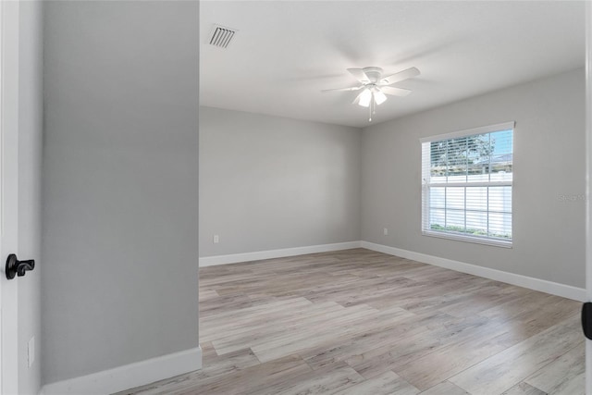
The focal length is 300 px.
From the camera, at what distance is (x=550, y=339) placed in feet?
7.70

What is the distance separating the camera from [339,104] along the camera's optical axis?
461 centimetres

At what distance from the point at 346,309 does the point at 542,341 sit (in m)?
1.55

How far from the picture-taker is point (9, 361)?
95 centimetres

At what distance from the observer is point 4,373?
0.90 metres

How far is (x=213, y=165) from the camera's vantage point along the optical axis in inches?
189

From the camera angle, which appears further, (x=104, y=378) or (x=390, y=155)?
(x=390, y=155)

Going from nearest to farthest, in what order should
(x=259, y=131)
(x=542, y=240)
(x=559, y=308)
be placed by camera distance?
(x=559, y=308), (x=542, y=240), (x=259, y=131)

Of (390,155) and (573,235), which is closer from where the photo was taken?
(573,235)

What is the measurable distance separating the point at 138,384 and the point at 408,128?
5.08 metres

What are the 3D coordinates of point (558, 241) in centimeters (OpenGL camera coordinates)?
(301, -51, -340)

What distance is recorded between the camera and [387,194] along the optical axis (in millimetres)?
5684

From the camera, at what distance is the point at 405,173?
5293mm

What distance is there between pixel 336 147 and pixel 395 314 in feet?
12.5

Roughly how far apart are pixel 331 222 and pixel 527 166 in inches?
129

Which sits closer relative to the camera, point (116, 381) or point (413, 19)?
point (116, 381)

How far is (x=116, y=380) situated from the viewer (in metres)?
1.68

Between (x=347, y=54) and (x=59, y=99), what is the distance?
2388 mm

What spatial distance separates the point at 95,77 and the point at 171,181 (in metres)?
0.69

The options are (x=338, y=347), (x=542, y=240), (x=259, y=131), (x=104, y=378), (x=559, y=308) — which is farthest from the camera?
(x=259, y=131)

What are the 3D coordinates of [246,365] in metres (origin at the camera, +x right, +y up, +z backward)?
(-0.33, -1.13, -1.98)

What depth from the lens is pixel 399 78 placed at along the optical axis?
120 inches

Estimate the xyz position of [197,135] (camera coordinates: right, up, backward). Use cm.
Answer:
(-63, 40, -190)
